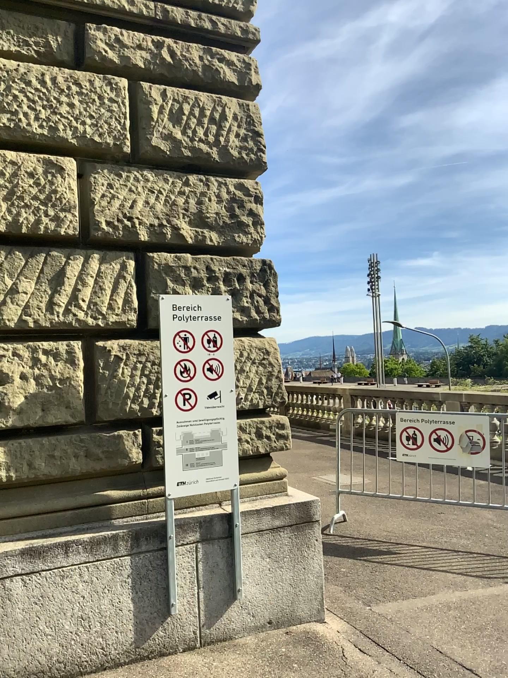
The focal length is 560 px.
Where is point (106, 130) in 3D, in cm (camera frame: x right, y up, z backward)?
(-84, 115, -323)

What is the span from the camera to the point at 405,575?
411 cm

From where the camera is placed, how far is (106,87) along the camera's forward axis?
323 centimetres

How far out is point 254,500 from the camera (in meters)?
3.39

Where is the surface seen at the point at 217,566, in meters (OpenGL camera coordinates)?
(-0.20, -1.30, -3.13)

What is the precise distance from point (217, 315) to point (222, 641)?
1825 mm

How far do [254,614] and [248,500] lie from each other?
63 centimetres

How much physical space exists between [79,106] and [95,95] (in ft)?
0.37

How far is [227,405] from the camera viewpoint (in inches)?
125

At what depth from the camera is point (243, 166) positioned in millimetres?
3574

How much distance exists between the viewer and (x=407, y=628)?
3312 millimetres

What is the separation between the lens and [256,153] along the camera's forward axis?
3.59 meters

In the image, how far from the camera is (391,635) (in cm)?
323

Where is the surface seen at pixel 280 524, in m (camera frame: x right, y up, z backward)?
(0.16, -1.14, -3.35)

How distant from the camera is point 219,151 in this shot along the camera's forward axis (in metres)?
3.50
